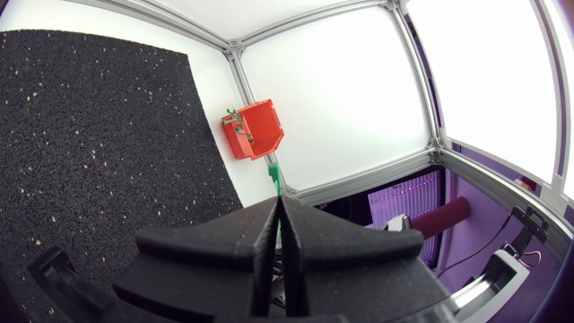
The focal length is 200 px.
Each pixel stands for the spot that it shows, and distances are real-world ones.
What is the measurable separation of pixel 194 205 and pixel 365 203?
6.372 ft

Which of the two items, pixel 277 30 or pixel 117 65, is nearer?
pixel 117 65

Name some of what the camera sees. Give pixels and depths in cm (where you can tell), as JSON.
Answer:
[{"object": "red box", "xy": [263, 125], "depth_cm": 74.0}, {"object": "speckled black mat", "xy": [99, 135]}, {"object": "green cable tie", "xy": [274, 175]}]

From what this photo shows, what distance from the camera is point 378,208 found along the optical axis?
258.8 centimetres

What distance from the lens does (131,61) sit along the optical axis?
10.47 inches

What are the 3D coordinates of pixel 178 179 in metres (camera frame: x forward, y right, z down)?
(0.326, -0.176, 0.060)

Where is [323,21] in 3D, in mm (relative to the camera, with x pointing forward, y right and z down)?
(722, 186, -519)

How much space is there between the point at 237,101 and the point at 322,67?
1.208ft

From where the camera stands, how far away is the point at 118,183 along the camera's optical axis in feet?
0.667

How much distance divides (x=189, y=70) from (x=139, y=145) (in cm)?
27.2

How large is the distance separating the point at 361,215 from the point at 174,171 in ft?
6.674

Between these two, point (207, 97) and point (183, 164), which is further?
point (207, 97)

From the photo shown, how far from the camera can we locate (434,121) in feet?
2.318

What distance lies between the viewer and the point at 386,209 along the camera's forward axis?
2.568m

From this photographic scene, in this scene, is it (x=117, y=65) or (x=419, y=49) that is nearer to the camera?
(x=117, y=65)

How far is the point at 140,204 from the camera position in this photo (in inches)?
8.99

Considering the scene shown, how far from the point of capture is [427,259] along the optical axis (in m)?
2.605

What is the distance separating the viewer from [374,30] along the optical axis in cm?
69.1
